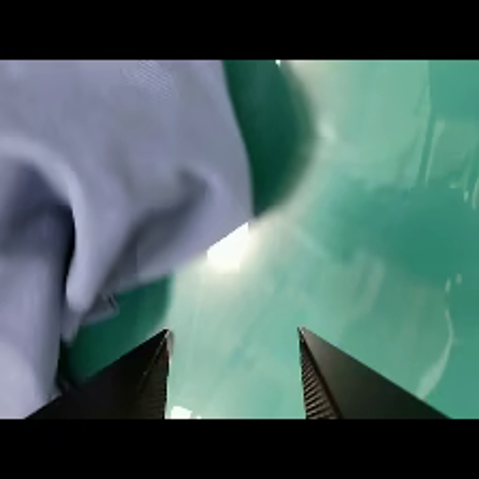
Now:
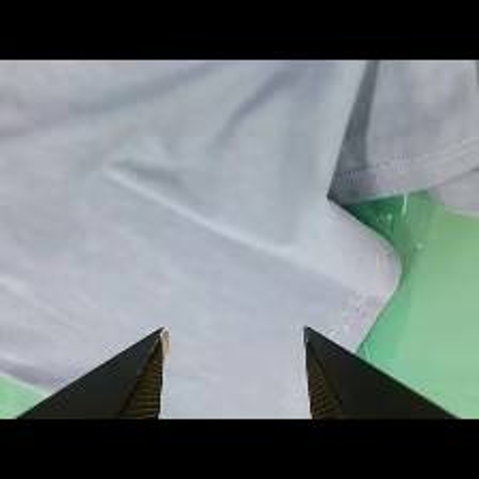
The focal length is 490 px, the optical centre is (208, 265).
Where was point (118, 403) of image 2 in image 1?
on the gripper
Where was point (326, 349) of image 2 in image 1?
on the gripper
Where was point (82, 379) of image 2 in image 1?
on the gripper
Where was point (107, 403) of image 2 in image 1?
on the gripper
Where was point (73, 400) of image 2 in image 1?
on the gripper
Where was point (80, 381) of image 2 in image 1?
on the gripper
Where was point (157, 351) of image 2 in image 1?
on the gripper
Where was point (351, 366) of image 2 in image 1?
on the gripper
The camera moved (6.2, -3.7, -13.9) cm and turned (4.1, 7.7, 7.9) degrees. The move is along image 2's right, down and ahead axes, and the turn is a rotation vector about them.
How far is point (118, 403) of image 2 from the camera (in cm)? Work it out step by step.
Same point in image 1: it moves with the camera, so can't triangulate
Depth by eye ~ 11.2 cm
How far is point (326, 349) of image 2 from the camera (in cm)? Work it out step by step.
Same point in image 1: it moves with the camera, so can't triangulate
Depth by eye ~ 14.9 cm
